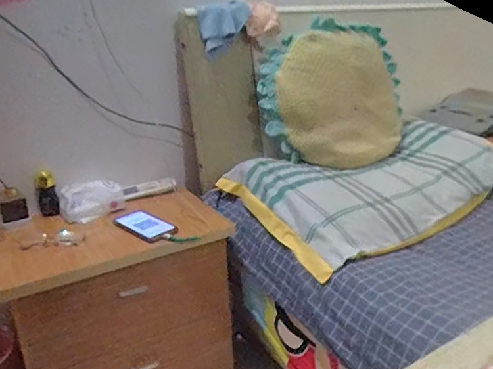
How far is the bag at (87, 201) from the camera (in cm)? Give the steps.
Endpoints: (59, 207), (124, 197)
Actual size ≈ 14.6 cm
Size in the image = √((124 − 59)² + (207 − 197)²) = 66 px
Focal length ≈ 440 px
Distance from the camera = focal length × actual size ÷ size in the image = 440 × 14.6 ÷ 66 = 97.3 cm
